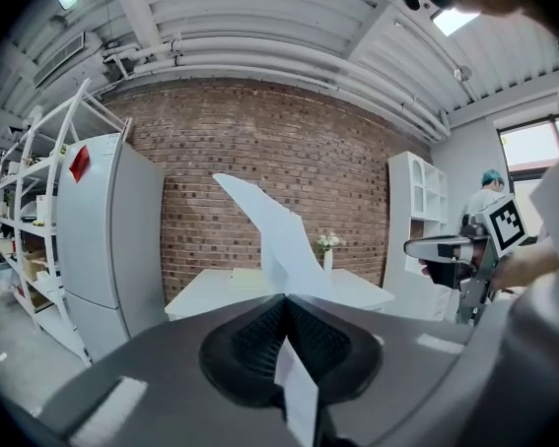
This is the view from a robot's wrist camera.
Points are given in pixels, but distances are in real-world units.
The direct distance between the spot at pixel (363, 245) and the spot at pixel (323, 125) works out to 4.2 feet.
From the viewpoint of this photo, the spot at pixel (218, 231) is 3.7 feet away.
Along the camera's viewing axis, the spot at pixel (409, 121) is 4.5 feet out.
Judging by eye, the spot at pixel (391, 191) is 4.5 feet from the camera.
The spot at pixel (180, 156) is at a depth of 3.5 feet.
